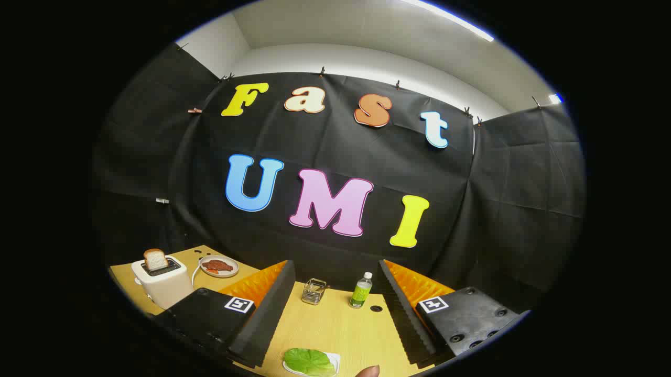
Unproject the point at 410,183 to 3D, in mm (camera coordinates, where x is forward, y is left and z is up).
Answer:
(807, -347, 70)

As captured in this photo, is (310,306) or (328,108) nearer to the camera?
(310,306)

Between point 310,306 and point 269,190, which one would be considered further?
point 269,190

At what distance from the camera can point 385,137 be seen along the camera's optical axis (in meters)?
0.808

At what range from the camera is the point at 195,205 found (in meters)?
0.781

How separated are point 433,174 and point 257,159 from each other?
92.2 cm

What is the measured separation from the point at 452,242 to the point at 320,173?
33.31 inches

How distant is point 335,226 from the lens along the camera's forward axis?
790mm

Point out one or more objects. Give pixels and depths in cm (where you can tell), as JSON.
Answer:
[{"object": "cream toaster", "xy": [162, 283]}, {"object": "round grey plate", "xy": [219, 266], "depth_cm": 59.6}, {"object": "small white tray", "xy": [333, 359]}, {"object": "white cap", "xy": [368, 276], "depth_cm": 58.1}, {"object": "small wire basket", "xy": [313, 291]}, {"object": "person", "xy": [368, 371]}]

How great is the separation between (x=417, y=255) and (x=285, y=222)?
70.8 centimetres

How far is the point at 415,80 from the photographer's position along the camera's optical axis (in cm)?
91.0

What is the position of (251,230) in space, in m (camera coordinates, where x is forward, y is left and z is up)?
(0.786, 0.459, -0.206)

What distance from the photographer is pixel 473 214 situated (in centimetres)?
78.3

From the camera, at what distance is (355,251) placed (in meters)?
0.793

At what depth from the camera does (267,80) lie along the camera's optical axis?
2.640 feet

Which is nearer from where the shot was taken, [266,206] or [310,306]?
[310,306]

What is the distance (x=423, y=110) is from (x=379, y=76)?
433mm

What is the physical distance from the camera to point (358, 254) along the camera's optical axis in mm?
793
